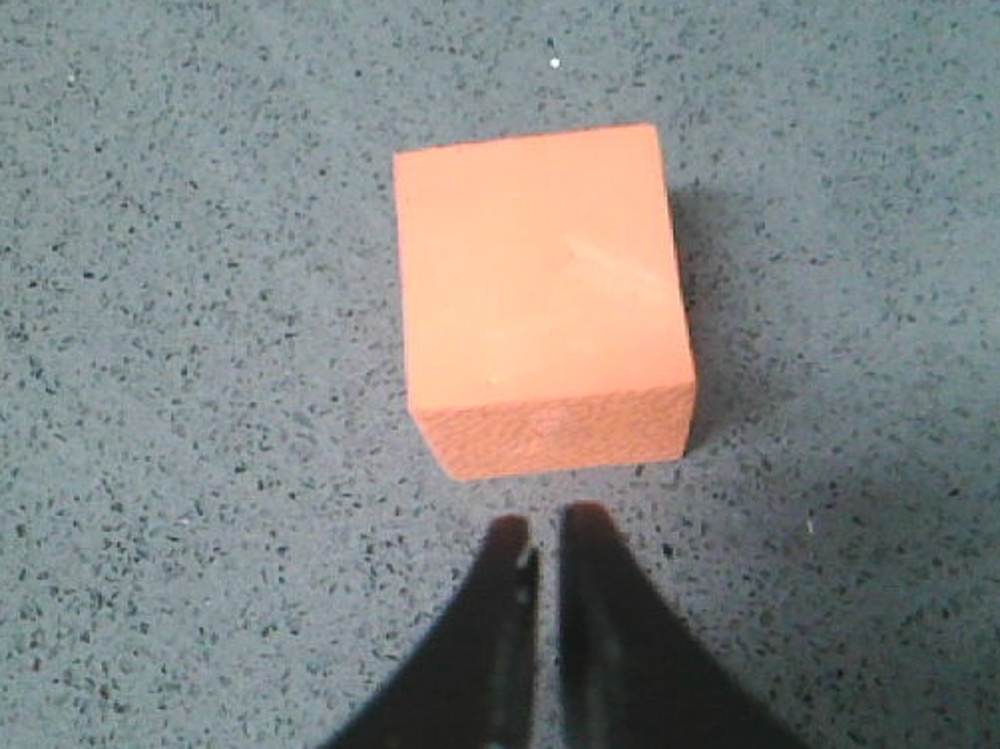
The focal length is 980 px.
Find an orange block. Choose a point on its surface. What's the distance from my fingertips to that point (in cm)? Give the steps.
Where the fingertips would meet: at (568, 586), depth ~ 11.7 cm
Orange block: at (546, 349), depth ~ 20.0 cm
Ahead = object depth - fingertip depth = 20.0 - 11.7 = 8.3 cm
Right of the fingertips ~ -0.2 cm
Down from the fingertips ~ -2.5 cm
Total distance = sqrt(ahead**2 + right**2 + down**2) = sqrt(8.3**2 + (-0.2)**2 + (-2.5)**2) = 8.7 cm
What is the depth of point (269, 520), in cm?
25.0
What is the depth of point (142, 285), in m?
0.280
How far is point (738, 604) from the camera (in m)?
0.235
